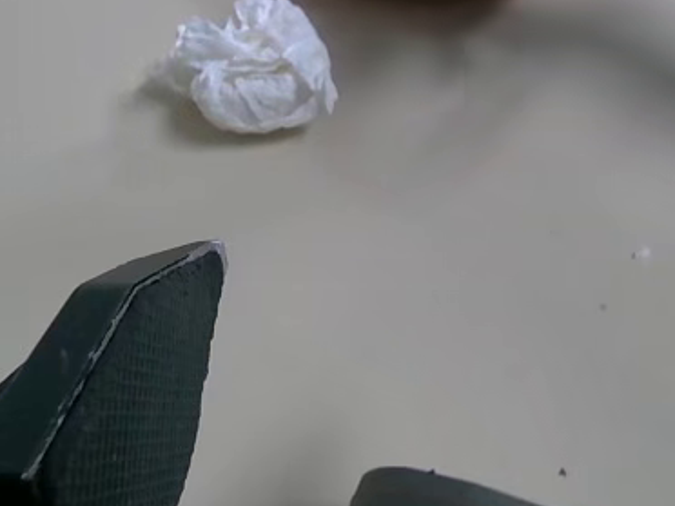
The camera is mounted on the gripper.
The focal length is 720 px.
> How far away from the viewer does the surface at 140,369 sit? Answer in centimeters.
It's roughly 7.7 centimeters from the lens.
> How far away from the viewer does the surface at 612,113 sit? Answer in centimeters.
It's roughly 27.8 centimeters from the lens.
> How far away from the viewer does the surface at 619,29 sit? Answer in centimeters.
It's roughly 31.7 centimeters from the lens.
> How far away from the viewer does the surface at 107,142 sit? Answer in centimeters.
It's roughly 26.0 centimeters from the lens.
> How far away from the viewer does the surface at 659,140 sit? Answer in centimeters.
It's roughly 26.8 centimeters from the lens.
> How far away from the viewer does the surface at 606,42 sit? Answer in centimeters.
It's roughly 31.0 centimeters from the lens.
